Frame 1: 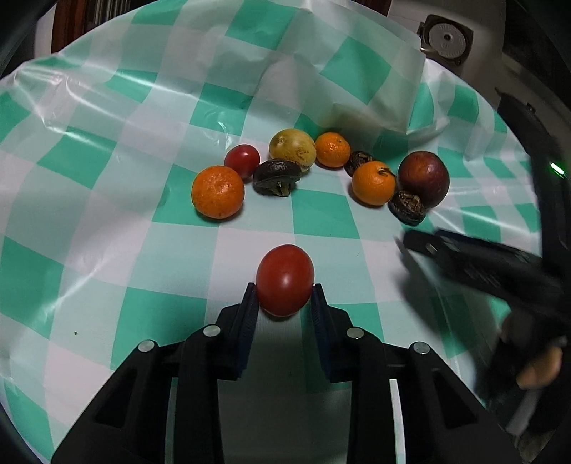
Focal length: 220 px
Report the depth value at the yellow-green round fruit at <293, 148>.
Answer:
187 millimetres
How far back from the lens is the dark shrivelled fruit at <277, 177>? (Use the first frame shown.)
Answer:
169 millimetres
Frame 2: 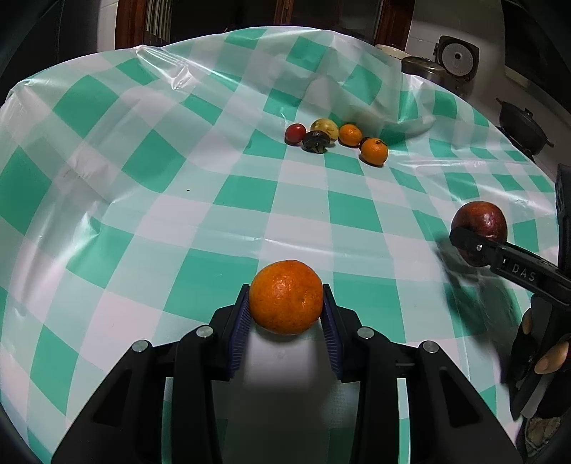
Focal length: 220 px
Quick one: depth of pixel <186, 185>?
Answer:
210 millimetres
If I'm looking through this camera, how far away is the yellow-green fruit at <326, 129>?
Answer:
306 millimetres
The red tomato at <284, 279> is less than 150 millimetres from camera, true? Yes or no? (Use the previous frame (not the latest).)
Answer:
yes
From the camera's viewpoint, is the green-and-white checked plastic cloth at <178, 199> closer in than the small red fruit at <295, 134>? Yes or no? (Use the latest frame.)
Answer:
yes
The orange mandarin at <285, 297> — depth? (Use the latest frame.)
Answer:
96 millimetres
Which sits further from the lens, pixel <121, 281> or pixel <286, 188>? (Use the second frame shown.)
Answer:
pixel <286, 188>
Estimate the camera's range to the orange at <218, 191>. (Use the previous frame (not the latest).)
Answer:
141 millimetres
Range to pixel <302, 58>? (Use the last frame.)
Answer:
272 millimetres
